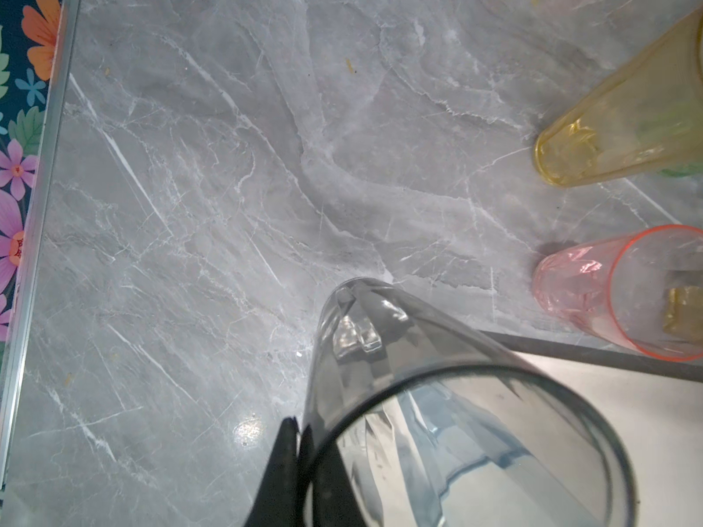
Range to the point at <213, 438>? 0.288 m
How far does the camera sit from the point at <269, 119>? 0.300 m
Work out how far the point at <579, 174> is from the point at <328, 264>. 0.226 m
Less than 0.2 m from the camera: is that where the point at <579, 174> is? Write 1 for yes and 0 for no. 0
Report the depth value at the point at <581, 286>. 0.247 m
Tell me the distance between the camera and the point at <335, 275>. 0.302 m
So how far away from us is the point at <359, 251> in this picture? 0.304 m
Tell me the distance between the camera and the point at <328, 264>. 0.301 m
